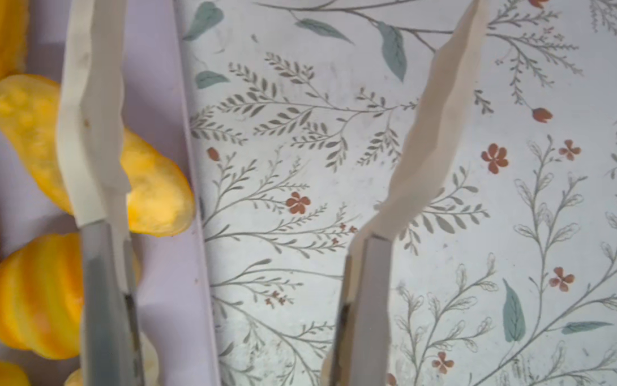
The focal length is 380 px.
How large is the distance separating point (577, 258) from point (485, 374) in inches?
3.48

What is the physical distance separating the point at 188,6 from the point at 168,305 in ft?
0.626

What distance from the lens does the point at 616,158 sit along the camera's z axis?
27.7 cm

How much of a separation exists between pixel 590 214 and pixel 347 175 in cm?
15.0

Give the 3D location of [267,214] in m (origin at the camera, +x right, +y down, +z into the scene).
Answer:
(-0.029, 0.013, 0.248)

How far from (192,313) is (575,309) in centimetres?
23.7

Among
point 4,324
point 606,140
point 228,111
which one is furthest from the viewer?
point 606,140

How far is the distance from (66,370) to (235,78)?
0.689 feet

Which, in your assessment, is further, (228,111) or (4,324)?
(228,111)

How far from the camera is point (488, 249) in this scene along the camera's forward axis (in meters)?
0.262

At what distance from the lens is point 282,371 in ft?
0.785

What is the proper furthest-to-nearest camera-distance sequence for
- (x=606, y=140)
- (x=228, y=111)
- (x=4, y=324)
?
(x=606, y=140)
(x=228, y=111)
(x=4, y=324)

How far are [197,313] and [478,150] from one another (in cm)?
20.5

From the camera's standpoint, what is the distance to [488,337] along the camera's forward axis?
0.256m

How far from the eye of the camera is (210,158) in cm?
24.7

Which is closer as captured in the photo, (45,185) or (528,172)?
(45,185)

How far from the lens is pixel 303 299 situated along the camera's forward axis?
0.245 metres

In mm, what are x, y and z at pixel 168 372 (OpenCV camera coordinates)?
(-90, 107, 227)

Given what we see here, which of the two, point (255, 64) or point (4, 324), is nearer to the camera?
point (4, 324)

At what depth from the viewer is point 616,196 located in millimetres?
274

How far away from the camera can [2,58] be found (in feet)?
0.641

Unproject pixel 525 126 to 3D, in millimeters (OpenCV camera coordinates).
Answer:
(133, -39, 273)

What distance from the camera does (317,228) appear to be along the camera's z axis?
0.823ft
